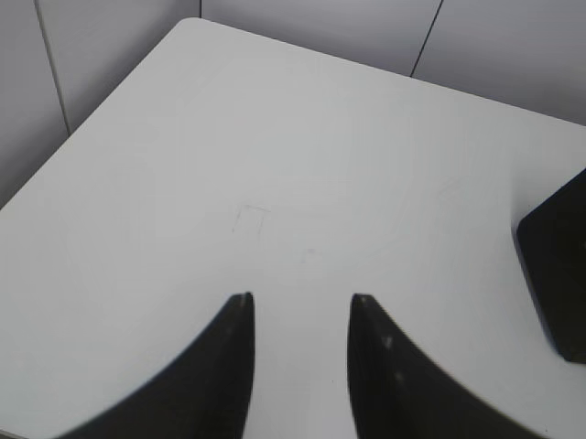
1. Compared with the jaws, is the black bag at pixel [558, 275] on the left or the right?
Right!
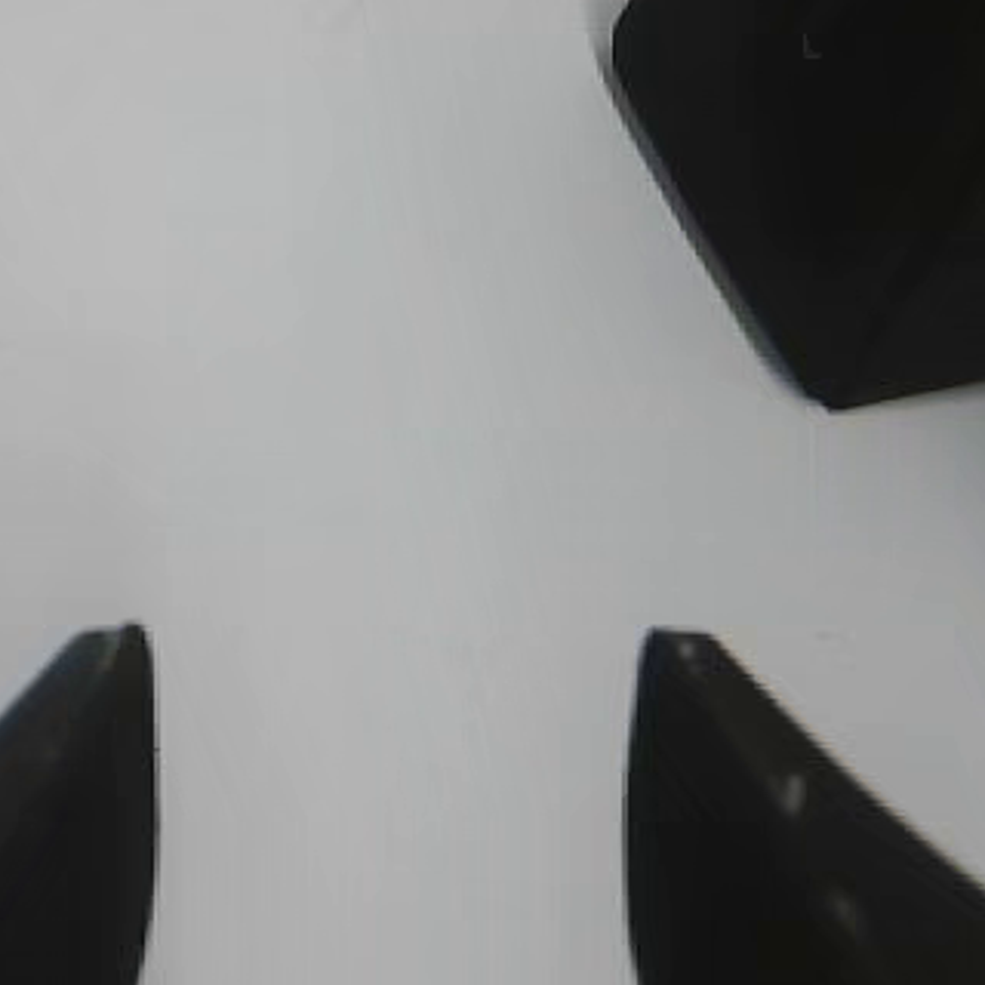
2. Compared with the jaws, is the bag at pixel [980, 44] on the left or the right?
Right!
